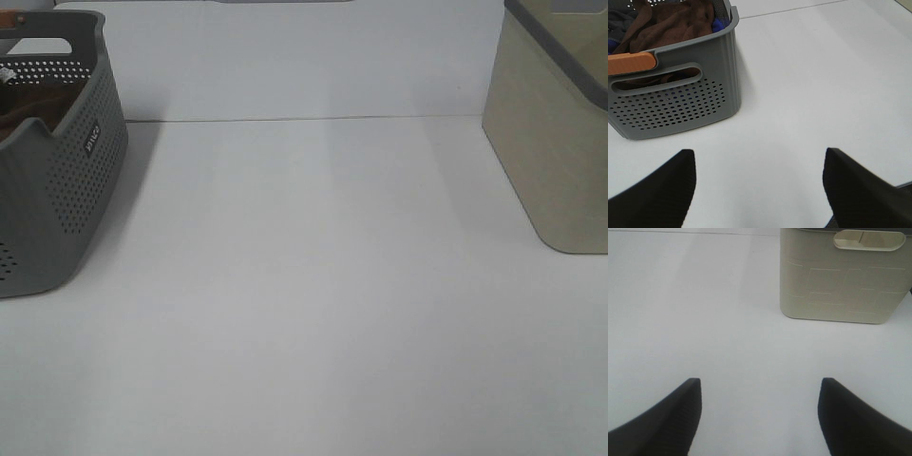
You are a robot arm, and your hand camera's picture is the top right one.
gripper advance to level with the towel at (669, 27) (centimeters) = 40.9
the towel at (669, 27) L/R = left
